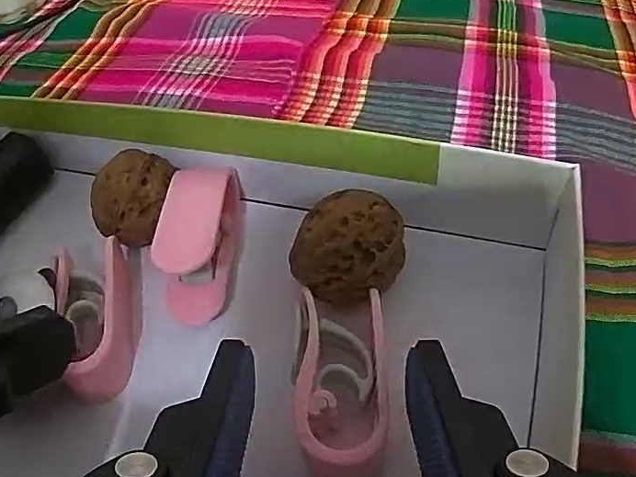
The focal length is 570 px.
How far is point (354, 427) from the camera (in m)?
0.121
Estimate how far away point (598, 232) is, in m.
0.166
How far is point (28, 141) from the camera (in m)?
0.187
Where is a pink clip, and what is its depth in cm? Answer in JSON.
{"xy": [198, 232], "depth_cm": 14.7}
